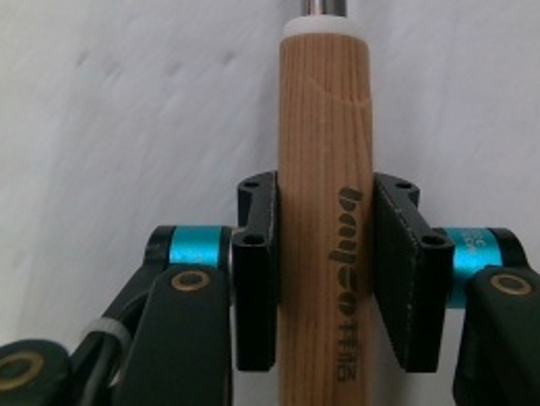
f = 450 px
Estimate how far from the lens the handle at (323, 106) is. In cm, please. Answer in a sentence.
Looking through the camera, the handle at (323, 106) is about 8 cm away.
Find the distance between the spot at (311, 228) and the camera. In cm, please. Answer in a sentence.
Looking through the camera, the spot at (311, 228) is about 8 cm away.
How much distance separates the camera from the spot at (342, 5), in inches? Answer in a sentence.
The spot at (342, 5) lies at roughly 4 in from the camera.
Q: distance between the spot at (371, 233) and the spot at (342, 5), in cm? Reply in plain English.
Straight-line distance, the spot at (371, 233) to the spot at (342, 5): 5 cm.
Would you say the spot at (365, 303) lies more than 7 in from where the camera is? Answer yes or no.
no
